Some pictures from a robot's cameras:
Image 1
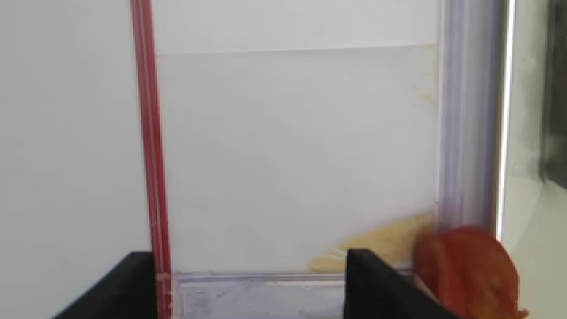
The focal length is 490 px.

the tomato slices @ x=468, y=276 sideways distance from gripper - 0.110 m to the right
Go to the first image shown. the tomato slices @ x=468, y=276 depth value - 0.245 m
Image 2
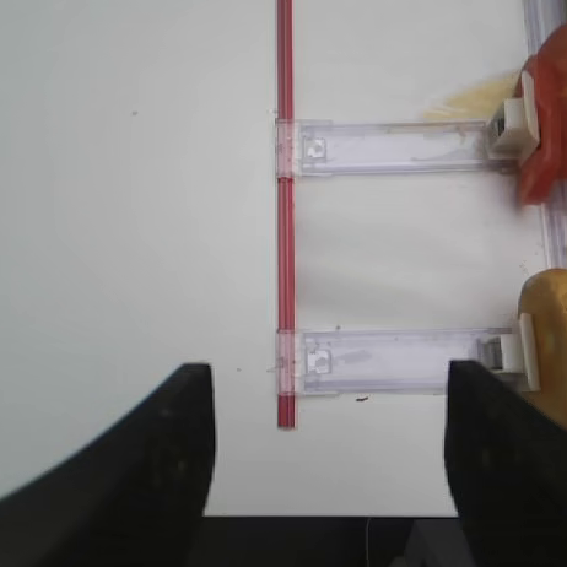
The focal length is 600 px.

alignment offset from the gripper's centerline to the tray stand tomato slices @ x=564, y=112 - 0.136 m to the right and 0.026 m up
